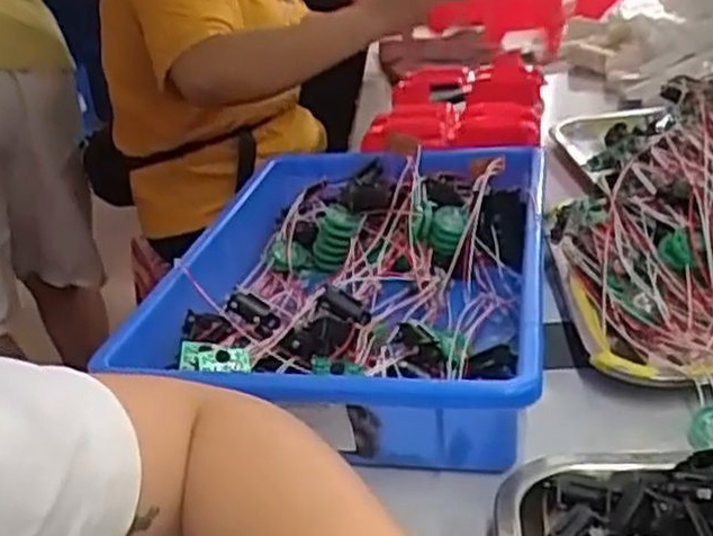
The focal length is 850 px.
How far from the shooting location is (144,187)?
121.7cm

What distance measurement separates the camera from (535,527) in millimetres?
407

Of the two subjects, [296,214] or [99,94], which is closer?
[296,214]

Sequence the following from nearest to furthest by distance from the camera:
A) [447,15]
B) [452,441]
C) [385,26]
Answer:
[452,441] < [385,26] < [447,15]

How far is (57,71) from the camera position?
1304mm

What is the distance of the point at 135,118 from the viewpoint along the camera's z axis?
46.70 inches

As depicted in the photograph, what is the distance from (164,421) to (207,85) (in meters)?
0.723

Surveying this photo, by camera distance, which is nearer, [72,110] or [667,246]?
[667,246]

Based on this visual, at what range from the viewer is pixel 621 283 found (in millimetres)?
553

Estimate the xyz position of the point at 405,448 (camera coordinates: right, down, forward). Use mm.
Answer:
(26, 94, 445)

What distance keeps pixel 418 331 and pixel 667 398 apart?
145 mm

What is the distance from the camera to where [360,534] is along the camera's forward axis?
11.68 inches

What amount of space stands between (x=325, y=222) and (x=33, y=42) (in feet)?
2.727

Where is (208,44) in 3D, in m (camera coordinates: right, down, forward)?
(-0.171, -0.258, 0.986)

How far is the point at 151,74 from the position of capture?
3.567 ft

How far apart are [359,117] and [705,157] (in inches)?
29.02

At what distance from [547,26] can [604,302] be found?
0.809 metres

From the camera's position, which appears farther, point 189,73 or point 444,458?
point 189,73

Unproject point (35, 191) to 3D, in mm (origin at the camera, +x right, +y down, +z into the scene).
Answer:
(-495, -117, 1306)

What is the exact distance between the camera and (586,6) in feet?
4.798

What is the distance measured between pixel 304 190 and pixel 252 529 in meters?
0.436

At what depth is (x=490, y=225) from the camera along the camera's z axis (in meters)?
0.647

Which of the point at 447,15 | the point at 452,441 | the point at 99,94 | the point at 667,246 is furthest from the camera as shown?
the point at 99,94
